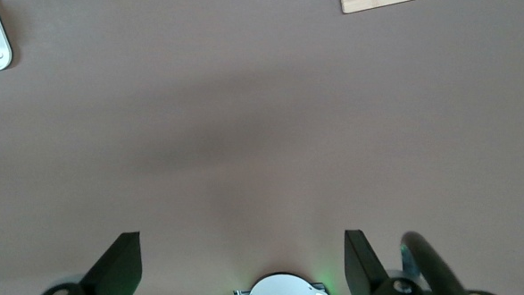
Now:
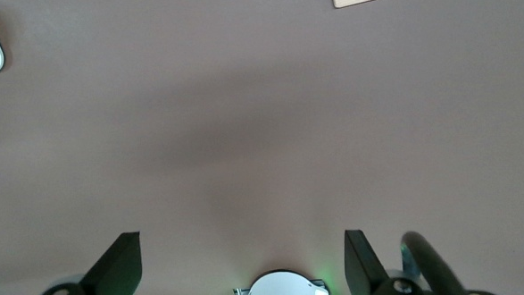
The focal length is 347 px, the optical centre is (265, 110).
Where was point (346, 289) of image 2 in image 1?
[346, 290]
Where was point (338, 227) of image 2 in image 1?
[339, 230]
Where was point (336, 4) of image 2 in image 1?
[345, 10]
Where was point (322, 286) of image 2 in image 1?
[323, 289]
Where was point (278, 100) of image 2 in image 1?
[284, 103]
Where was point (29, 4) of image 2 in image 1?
[39, 1]
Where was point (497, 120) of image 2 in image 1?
[500, 128]
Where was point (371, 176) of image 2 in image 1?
[374, 181]
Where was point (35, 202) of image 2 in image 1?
[37, 199]
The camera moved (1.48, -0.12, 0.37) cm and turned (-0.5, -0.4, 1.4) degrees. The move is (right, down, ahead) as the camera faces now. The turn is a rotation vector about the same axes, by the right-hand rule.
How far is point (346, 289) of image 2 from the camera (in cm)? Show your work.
Match in image 1: (346, 290)
Lens distortion: small
Corrected for the turn = (346, 290) rotated by (0.5, 0.4, -1.4) degrees = (353, 284)
Parallax in x = 353 − 346 = 7 px, too small to triangulate
Depth by eye ≈ 70.3 cm
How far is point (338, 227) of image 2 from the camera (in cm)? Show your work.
Match in image 1: (339, 230)
Lens distortion: small
Corrected for the turn = (339, 230) rotated by (0.5, 0.4, -1.4) degrees = (344, 225)
Parallax in x = 344 − 338 = 6 px, too small to triangulate
Depth by eye ≈ 66.1 cm
